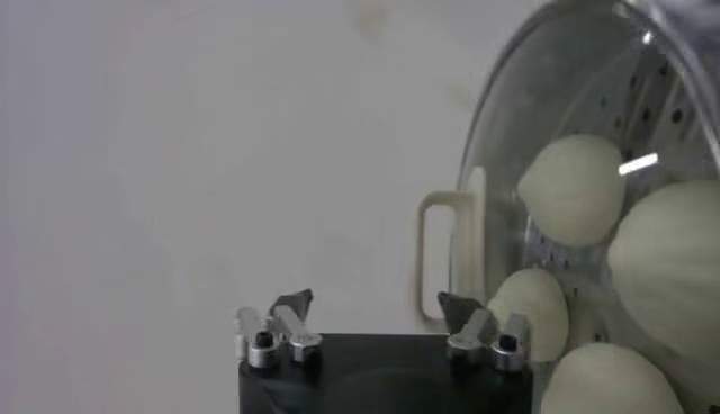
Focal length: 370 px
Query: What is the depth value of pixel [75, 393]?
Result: Looks like 51 cm.
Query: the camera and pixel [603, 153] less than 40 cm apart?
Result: yes
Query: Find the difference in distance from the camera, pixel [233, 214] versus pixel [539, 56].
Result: By about 33 cm.
